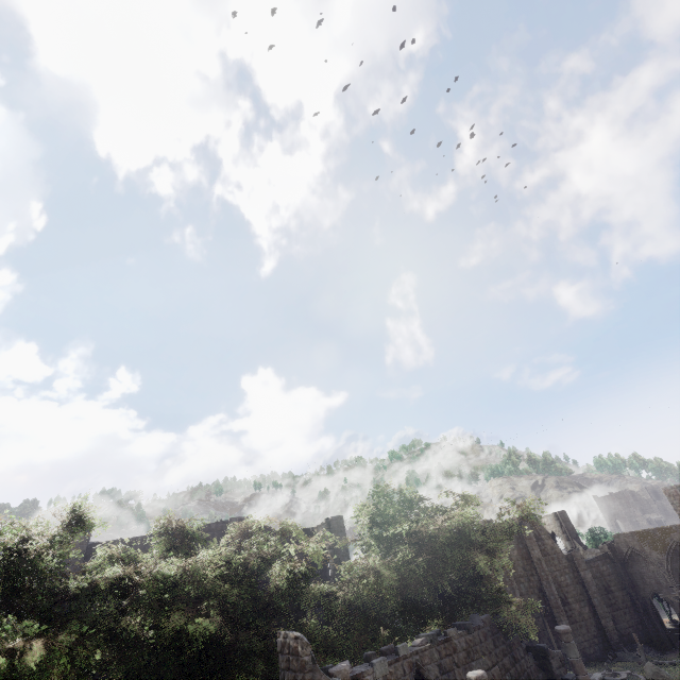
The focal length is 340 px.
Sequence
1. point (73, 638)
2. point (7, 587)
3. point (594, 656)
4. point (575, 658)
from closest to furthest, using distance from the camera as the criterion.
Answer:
point (73, 638) → point (7, 587) → point (575, 658) → point (594, 656)

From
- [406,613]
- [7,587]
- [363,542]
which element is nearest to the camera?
[7,587]

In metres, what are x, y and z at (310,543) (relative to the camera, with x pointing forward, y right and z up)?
(13.66, -1.17, -8.17)

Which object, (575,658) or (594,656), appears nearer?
(575,658)

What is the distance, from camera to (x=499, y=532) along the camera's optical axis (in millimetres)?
19109

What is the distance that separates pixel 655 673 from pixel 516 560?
1197 cm

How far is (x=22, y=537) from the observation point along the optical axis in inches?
395

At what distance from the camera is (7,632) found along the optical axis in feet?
25.0

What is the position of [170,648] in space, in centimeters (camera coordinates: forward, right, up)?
(1222, -609, -1109)

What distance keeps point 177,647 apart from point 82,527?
219 inches

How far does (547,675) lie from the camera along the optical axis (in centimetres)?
1622

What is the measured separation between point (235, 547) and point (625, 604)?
43.1 meters

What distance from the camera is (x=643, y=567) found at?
36.4 meters

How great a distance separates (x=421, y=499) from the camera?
2484 centimetres

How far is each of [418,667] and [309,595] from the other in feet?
20.2

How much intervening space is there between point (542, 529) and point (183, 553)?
131 ft

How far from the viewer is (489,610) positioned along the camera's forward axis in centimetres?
1576

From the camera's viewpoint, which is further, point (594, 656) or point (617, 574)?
point (617, 574)

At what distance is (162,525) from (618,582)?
4707 cm

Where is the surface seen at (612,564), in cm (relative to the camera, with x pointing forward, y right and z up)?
(3762, 3016, -2487)

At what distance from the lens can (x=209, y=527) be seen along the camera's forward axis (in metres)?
23.0

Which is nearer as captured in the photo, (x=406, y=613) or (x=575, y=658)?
(x=575, y=658)

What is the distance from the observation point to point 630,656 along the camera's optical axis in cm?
3170
